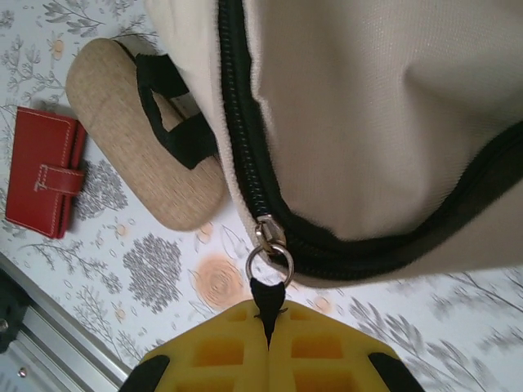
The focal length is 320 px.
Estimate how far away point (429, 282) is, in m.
0.186
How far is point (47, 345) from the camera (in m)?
0.301
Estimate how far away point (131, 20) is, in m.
0.252
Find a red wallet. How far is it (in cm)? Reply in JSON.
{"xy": [46, 179], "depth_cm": 26.4}
